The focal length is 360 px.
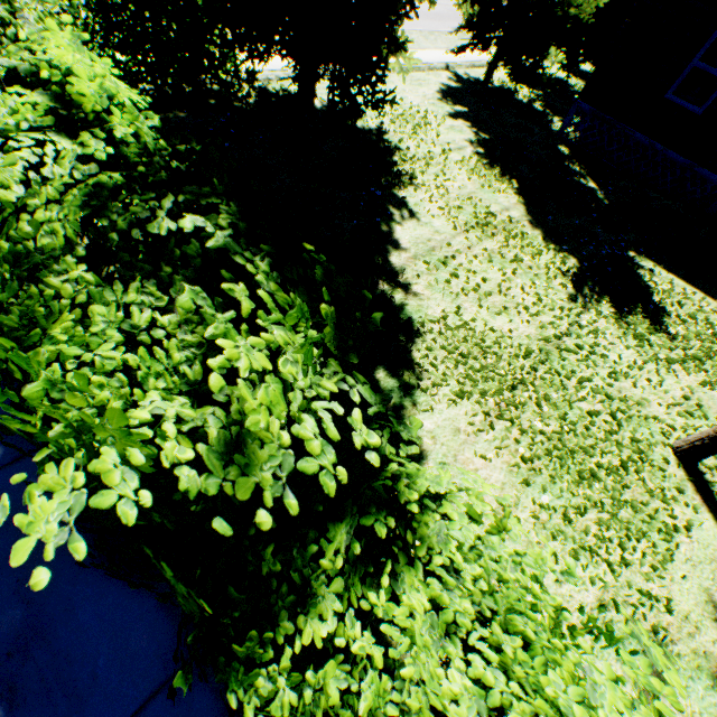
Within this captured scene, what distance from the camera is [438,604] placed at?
2.36m

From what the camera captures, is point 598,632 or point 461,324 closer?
point 598,632

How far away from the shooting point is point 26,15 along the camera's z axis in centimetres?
278

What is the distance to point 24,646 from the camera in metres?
2.51

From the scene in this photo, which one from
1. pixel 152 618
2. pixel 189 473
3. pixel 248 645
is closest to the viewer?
pixel 189 473

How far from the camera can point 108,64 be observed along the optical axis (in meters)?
2.44

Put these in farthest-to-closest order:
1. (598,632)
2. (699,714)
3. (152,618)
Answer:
(699,714) > (152,618) > (598,632)

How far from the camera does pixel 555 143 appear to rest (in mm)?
11492

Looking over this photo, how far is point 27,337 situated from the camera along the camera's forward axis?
1493mm

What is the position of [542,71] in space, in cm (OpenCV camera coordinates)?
(631, -983, 1227)

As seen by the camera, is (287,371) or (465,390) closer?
(287,371)

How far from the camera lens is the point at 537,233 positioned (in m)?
7.82

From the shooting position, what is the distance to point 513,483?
4188 mm

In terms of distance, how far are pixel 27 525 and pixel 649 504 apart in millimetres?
5903

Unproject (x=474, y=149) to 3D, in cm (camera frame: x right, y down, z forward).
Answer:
(314, -566, 970)

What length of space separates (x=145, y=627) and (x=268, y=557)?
2.04 m

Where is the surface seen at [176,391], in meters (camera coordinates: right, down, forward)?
(-0.83, 0.15, 1.63)

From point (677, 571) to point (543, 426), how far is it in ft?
6.63

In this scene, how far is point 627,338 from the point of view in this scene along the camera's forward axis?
6379 mm

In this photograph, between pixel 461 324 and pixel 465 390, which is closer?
pixel 465 390

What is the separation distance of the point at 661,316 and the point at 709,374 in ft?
4.35

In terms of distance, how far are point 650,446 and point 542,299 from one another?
275cm

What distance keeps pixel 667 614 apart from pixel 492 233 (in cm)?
633
